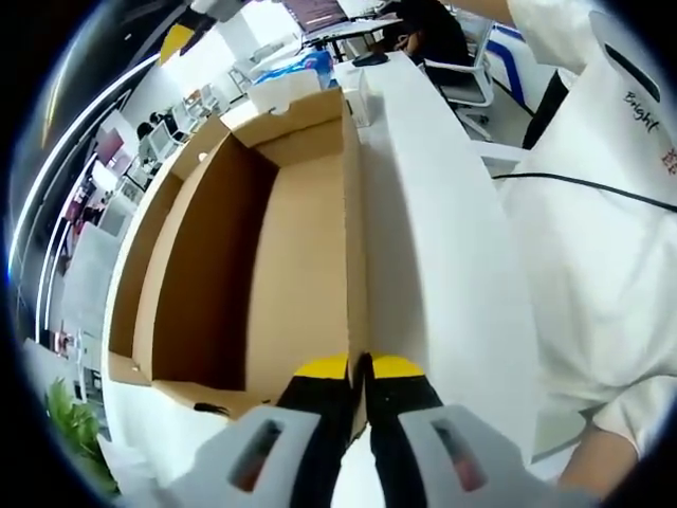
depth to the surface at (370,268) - 195 mm
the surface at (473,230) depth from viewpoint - 182 mm
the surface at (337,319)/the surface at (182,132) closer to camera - the surface at (337,319)
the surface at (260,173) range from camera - 277 mm
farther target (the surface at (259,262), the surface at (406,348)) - the surface at (259,262)
